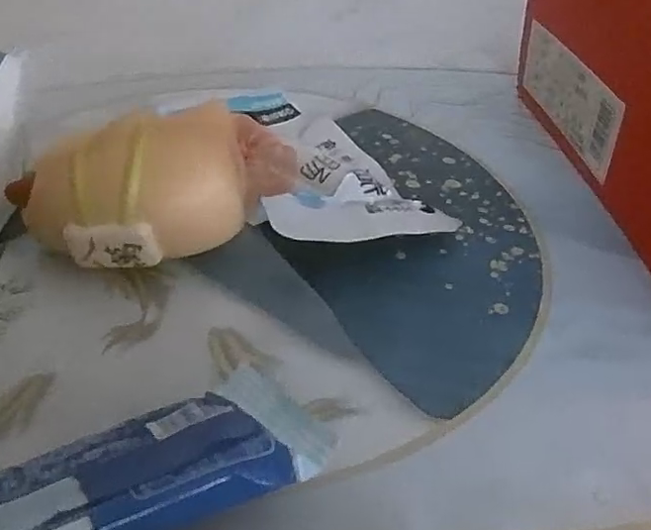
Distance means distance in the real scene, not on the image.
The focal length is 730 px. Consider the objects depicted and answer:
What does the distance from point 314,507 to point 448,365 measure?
0.066m

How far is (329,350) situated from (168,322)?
5.1 centimetres

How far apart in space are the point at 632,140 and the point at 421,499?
175mm

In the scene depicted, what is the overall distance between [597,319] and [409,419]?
0.277 ft

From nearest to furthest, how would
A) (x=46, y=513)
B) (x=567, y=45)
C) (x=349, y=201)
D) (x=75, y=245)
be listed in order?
(x=46, y=513) → (x=75, y=245) → (x=349, y=201) → (x=567, y=45)

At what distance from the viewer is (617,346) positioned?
22.9 centimetres

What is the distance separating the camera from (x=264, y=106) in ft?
1.051

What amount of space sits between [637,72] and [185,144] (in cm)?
17.2

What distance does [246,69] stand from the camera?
39.5 cm

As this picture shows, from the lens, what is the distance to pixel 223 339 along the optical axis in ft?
0.721

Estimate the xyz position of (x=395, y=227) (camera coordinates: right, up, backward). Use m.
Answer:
(0.023, 0.013, -0.251)

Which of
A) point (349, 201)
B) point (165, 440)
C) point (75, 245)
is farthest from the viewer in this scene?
point (349, 201)

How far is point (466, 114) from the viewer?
1.183ft

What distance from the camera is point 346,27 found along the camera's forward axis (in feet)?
1.514

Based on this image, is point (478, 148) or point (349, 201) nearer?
point (349, 201)

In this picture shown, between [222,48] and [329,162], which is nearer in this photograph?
[329,162]

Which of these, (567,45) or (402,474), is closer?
(402,474)

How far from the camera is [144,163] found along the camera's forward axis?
0.220 metres

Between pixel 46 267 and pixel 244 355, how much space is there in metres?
0.085

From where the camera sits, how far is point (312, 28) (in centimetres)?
45.6

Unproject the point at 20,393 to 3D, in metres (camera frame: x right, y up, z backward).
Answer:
(-0.089, -0.035, -0.200)

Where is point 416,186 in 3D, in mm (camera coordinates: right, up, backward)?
(36, 32, -298)

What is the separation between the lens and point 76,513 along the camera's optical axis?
0.467 ft
